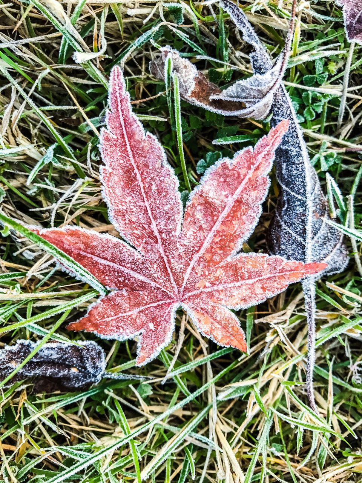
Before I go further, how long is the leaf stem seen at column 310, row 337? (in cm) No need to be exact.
3 centimeters.
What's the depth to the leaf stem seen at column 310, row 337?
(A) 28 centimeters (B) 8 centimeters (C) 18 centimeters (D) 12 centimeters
D
